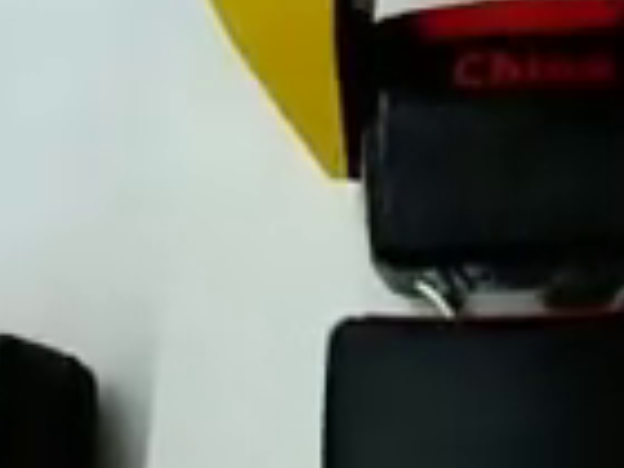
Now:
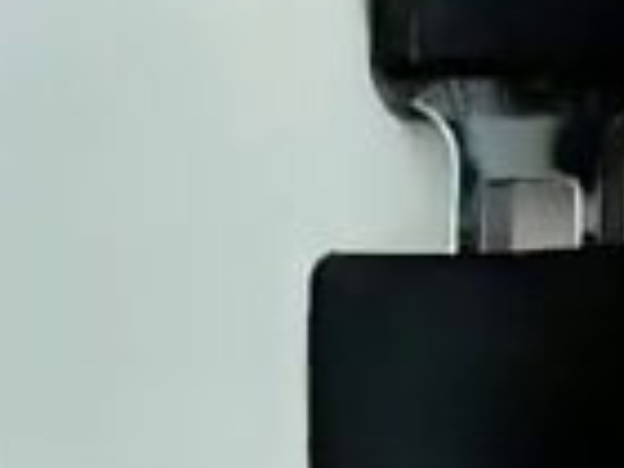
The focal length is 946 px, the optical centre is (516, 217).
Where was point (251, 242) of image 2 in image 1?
out of view
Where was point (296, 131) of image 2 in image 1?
out of view
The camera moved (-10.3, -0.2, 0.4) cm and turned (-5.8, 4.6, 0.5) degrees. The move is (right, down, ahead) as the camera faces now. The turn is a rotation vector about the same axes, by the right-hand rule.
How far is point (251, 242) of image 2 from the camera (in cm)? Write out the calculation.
Match in image 1: out of view, so can't triangulate
Depth ≈ 15.3 cm
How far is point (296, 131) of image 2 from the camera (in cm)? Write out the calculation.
Match in image 1: out of view, so can't triangulate
Depth ≈ 15.9 cm
